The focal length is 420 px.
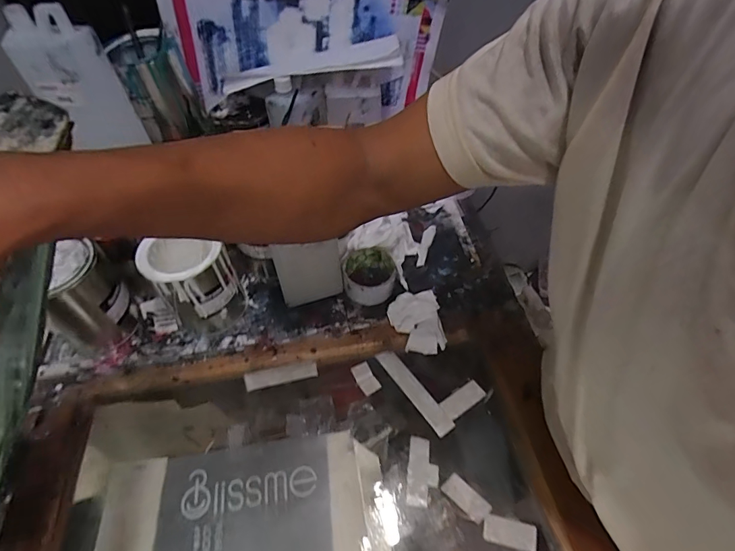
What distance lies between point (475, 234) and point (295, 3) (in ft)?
1.640

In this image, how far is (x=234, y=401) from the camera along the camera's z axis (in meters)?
0.705

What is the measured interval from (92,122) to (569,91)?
676 mm

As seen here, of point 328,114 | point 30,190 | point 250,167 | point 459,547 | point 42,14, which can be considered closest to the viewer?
point 30,190

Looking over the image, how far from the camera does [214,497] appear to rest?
0.508 metres

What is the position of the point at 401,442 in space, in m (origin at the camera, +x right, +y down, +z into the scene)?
(0.044, 0.218, 0.548)

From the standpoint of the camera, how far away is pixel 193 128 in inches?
28.96

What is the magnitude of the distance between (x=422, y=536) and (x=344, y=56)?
75.3cm

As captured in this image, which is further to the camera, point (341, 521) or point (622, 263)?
point (341, 521)

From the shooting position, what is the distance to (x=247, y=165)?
0.253 m

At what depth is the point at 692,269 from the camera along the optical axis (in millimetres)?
219

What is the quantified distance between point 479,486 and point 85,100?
75.5 cm

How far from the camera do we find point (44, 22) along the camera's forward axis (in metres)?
0.546

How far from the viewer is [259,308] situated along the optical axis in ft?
2.246

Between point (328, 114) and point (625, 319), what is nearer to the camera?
point (625, 319)

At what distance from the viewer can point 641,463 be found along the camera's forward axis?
0.309 m

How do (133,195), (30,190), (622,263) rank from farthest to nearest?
(622,263)
(133,195)
(30,190)

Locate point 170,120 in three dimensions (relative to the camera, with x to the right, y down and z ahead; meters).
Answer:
(-0.328, -0.258, 0.698)

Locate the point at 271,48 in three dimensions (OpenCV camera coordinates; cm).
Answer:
(-17.3, -40.8, 75.5)

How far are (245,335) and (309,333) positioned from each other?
0.325 feet

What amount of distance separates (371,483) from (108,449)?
57.9 centimetres

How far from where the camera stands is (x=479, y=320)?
0.660 m
